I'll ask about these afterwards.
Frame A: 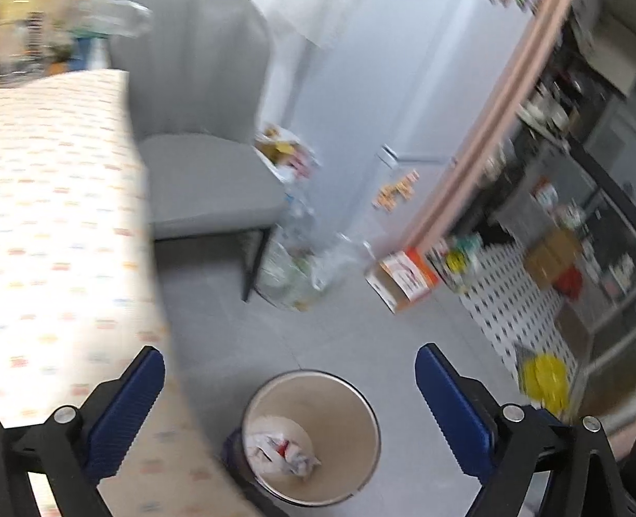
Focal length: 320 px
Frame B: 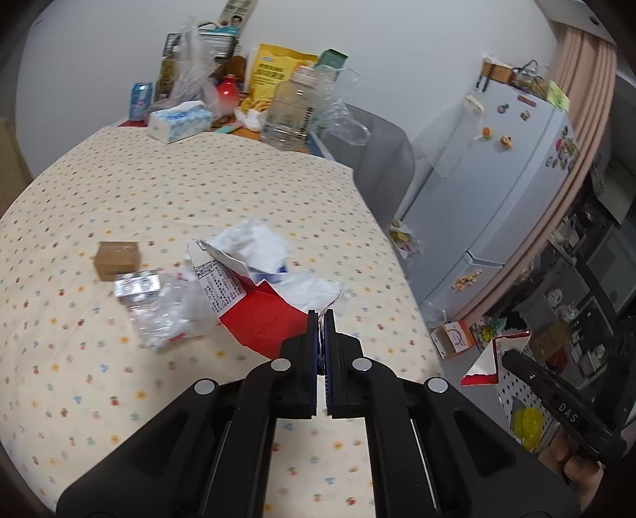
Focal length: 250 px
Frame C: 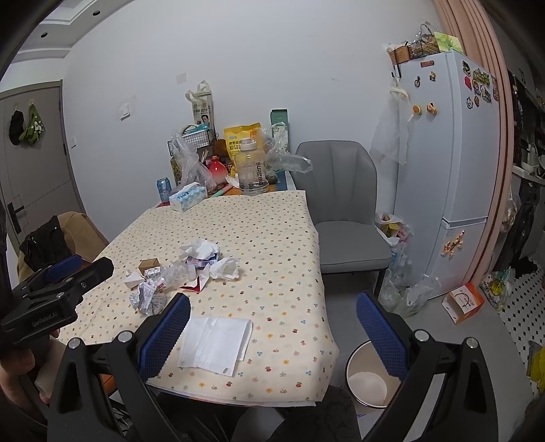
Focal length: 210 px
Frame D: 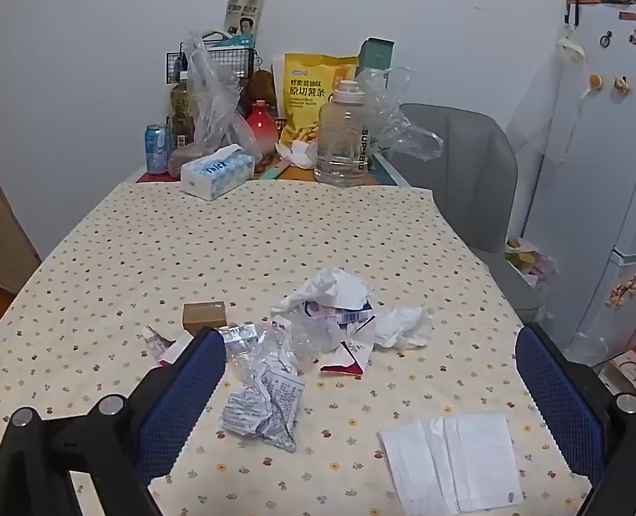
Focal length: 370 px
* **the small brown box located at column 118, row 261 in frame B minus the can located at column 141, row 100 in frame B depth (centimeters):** -25.6
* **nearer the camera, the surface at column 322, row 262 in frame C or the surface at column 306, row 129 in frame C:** surface at column 322, row 262 in frame C
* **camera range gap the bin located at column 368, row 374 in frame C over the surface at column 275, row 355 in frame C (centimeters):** 36.9
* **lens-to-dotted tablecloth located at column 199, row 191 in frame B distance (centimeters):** 33.6
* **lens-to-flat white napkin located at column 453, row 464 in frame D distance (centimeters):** 25.3
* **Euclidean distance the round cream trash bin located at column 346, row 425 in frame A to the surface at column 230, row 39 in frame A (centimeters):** 103.6
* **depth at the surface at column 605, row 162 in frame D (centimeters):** 92.5
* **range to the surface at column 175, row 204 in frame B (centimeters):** 29.6
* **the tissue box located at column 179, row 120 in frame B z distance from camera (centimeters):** 40.1
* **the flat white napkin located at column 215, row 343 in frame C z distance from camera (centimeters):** 26.8
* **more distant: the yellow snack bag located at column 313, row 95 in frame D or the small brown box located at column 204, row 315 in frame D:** yellow snack bag
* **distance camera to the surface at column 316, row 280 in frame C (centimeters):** 39.0
